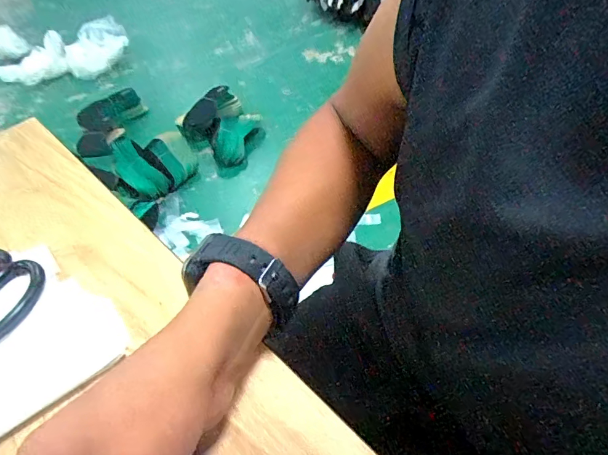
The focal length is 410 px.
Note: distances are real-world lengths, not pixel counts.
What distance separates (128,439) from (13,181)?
336 millimetres

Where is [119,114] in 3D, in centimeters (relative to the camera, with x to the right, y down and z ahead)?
(-70.4, -43.1, 157.0)

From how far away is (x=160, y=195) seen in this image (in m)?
1.361

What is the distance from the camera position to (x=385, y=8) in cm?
28.1

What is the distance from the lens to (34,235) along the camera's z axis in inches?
13.46

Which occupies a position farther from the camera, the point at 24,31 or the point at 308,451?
the point at 24,31

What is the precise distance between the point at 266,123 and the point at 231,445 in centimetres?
139.1

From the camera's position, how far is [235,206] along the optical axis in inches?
54.28

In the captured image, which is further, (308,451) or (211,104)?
(211,104)

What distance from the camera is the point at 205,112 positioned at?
151.7cm

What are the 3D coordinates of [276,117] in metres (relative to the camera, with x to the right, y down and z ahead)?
(-0.103, -0.416, 1.549)

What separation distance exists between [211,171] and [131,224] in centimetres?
112.8

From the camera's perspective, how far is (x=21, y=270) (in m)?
0.312

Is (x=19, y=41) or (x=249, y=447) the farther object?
(x=19, y=41)

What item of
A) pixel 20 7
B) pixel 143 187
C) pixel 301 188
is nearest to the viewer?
pixel 301 188

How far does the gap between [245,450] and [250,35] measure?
1.744 metres

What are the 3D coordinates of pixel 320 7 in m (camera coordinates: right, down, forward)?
(0.079, -1.022, 1.910)

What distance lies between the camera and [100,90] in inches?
62.75

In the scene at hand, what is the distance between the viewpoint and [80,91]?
1643 mm

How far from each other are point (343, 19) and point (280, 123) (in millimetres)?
723

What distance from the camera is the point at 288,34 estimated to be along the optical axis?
1.775 m

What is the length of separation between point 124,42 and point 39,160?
1638 mm

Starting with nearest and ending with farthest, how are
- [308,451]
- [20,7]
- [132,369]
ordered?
[132,369]
[308,451]
[20,7]
